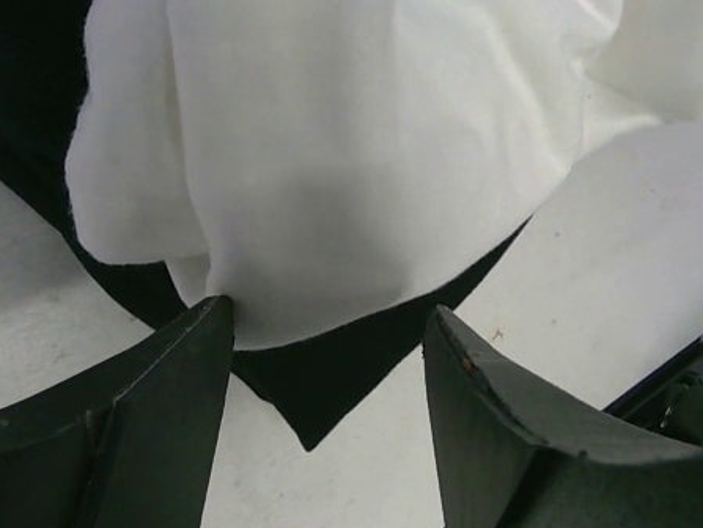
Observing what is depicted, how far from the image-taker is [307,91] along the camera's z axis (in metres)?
0.112

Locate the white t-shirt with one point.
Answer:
(382, 65)

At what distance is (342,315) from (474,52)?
0.076 metres

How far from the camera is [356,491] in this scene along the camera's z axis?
29.4 cm

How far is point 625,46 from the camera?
187 mm

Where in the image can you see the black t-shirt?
[320,387]

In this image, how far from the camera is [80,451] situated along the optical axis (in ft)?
0.230

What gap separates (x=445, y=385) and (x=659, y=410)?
0.391 meters

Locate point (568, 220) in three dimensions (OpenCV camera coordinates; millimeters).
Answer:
(114, -23, 326)

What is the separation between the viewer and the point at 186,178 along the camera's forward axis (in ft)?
0.406

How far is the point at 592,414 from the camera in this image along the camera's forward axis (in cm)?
8.4

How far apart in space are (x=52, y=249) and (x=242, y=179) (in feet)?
0.302

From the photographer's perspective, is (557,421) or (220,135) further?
(220,135)

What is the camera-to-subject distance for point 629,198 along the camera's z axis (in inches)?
13.92

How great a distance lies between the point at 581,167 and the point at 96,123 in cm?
26.2

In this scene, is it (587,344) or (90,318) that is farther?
(587,344)

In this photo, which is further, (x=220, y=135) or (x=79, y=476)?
(x=220, y=135)

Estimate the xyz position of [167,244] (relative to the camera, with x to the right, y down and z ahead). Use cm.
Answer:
(-4.3, -0.5, 14.5)

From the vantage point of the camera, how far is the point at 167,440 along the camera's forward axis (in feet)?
0.333
